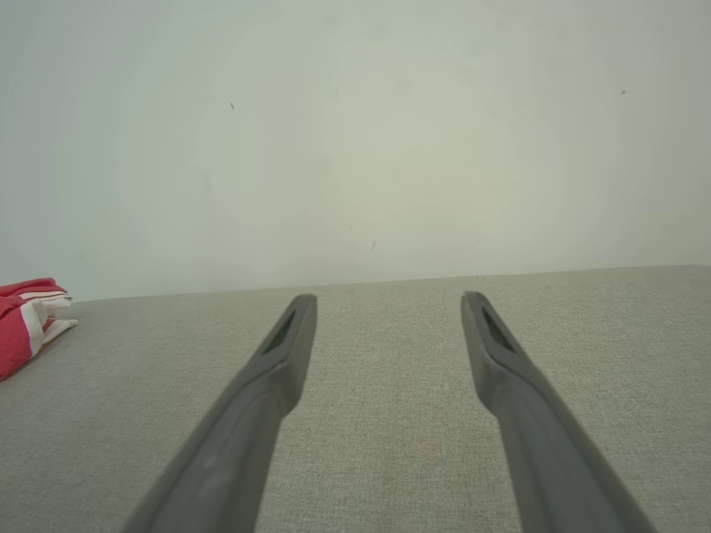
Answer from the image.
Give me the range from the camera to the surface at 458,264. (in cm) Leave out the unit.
61.6

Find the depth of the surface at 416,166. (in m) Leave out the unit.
0.577

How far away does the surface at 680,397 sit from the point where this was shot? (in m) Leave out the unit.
0.220

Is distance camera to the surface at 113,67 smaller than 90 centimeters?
Yep

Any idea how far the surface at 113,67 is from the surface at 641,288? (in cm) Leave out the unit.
82.0

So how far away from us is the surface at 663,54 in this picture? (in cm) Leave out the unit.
44.8

